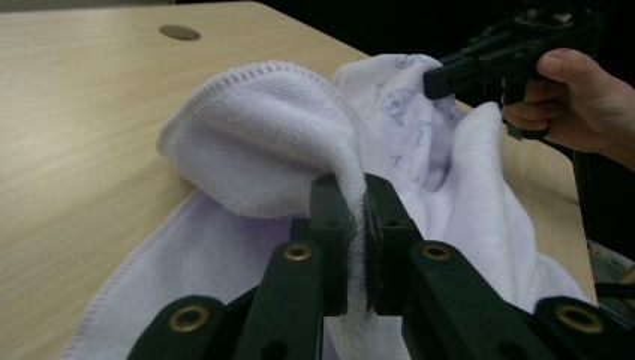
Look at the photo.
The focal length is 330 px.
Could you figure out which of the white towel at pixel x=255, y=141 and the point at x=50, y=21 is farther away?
point at x=50, y=21
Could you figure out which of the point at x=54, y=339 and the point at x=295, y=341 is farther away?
point at x=54, y=339
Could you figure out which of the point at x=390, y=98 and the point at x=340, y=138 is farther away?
point at x=390, y=98
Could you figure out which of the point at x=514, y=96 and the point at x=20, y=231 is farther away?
point at x=514, y=96
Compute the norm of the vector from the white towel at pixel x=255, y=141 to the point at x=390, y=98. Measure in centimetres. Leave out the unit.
15.2
